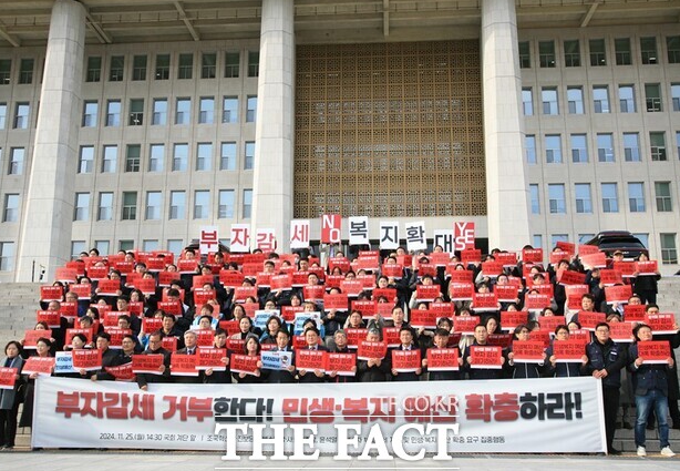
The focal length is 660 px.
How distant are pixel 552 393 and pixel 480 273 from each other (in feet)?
18.1

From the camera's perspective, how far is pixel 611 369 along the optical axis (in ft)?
32.2

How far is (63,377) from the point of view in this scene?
10.4m

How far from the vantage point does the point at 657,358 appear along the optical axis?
9691 millimetres

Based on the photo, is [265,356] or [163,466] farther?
[265,356]

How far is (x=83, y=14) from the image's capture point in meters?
33.3

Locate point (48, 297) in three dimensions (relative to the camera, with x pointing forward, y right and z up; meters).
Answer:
(14.36, -6.40, -1.36)

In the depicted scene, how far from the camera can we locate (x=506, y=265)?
15725 mm

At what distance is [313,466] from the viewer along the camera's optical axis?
318 inches

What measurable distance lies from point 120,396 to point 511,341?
6251 mm

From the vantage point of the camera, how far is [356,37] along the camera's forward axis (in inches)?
1449

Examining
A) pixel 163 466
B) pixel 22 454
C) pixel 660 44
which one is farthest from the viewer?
pixel 660 44

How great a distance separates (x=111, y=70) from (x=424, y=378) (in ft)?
112

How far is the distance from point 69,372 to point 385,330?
512 centimetres

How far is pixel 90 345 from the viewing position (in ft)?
36.2

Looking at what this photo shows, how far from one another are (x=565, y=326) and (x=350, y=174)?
26098 millimetres

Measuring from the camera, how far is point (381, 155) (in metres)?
35.8

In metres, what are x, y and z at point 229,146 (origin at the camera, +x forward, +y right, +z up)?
(37.30, -6.27, 5.04)

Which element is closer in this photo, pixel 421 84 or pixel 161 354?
pixel 161 354

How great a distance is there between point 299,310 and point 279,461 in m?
4.29

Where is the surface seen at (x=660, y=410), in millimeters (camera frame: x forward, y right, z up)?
(9700, 4727, -2580)

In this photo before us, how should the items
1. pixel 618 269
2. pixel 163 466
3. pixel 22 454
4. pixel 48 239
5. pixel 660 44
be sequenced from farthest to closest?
pixel 660 44, pixel 48 239, pixel 618 269, pixel 22 454, pixel 163 466

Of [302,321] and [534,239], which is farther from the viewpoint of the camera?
[534,239]
